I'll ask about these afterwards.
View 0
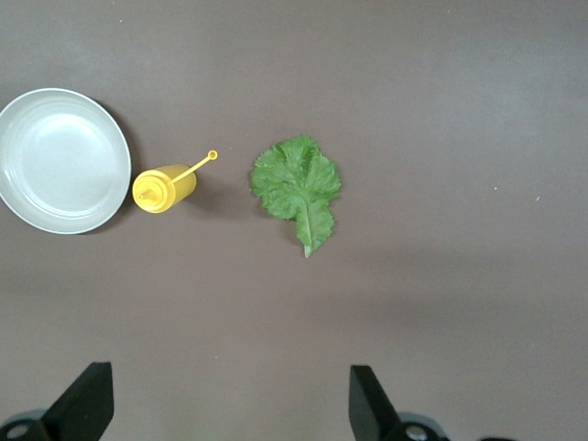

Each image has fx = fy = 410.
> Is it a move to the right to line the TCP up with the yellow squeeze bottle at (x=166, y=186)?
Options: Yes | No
No
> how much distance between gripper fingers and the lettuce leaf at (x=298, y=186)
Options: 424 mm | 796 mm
424 mm
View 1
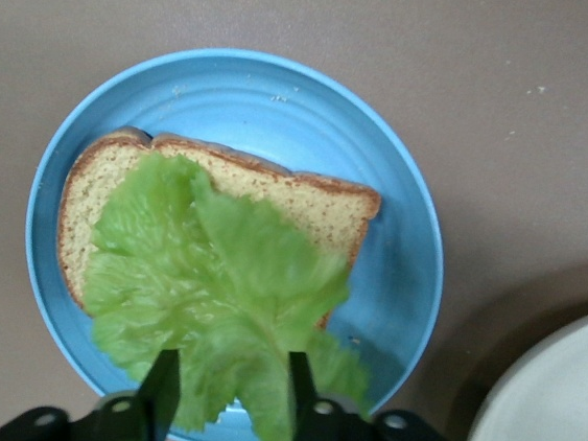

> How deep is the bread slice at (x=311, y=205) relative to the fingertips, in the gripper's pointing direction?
22 mm
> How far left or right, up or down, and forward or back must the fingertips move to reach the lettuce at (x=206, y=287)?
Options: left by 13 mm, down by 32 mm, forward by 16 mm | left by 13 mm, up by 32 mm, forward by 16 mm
left by 13 mm, up by 32 mm, forward by 16 mm
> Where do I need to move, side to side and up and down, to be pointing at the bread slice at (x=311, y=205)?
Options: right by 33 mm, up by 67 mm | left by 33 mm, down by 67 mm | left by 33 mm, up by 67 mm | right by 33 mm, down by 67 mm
right by 33 mm, up by 67 mm
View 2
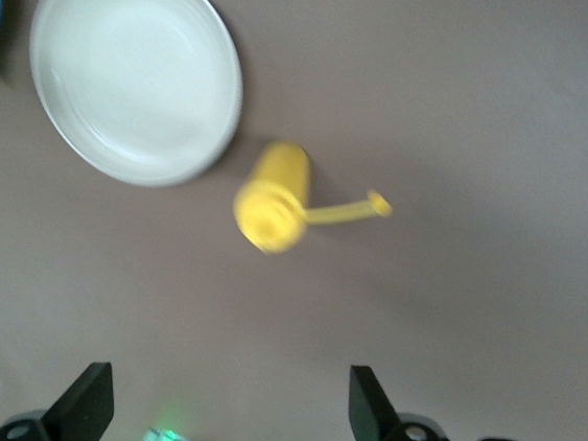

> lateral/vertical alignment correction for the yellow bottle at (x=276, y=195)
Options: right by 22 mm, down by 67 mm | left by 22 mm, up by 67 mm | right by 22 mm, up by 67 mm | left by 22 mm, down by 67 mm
right by 22 mm, up by 67 mm
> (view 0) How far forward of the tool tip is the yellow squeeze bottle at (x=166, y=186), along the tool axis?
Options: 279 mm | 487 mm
279 mm
